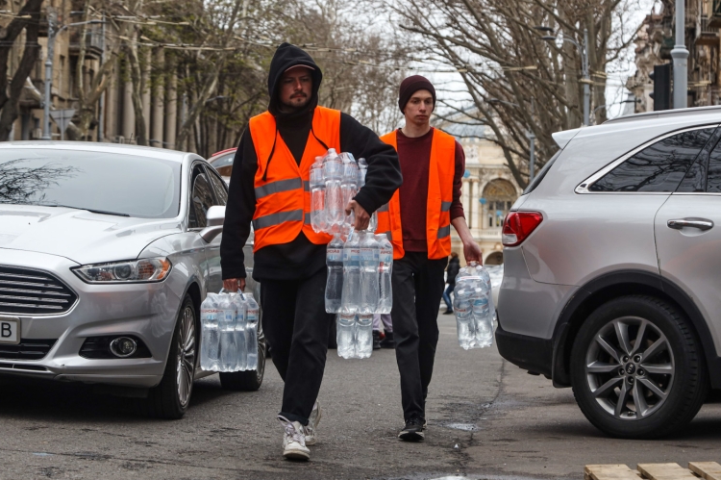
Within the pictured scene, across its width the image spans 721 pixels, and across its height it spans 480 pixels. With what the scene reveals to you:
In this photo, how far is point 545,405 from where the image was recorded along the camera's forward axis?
9.66 meters

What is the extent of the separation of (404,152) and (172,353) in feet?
5.61

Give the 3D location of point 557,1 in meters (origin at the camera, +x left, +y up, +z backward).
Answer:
(-4.15, 5.03, -29.21)

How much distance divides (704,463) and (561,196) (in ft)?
8.96

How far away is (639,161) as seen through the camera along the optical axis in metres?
7.54

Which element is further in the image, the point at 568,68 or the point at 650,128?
the point at 568,68

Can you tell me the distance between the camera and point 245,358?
22.7 ft

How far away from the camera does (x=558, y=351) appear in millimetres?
7505

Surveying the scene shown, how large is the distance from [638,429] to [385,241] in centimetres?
165

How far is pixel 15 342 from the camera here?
724 cm

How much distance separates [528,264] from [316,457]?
1.86 meters

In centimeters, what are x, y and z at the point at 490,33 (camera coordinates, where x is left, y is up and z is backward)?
(-303, 480, -3220)

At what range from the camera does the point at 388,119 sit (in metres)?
62.9

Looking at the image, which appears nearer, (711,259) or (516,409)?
(711,259)

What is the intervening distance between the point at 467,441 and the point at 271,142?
1.97 metres

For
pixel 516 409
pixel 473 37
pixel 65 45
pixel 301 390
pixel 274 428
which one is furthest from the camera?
pixel 65 45

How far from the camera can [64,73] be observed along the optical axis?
2174 inches

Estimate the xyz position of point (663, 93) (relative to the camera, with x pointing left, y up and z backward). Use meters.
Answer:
(-4.03, 1.94, -18.43)

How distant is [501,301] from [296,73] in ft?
6.92

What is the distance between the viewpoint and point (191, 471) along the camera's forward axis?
588 centimetres

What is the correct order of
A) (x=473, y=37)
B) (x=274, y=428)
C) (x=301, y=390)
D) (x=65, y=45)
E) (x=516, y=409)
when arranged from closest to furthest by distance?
(x=301, y=390) → (x=274, y=428) → (x=516, y=409) → (x=473, y=37) → (x=65, y=45)

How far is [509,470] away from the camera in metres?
6.15

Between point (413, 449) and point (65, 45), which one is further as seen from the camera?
point (65, 45)
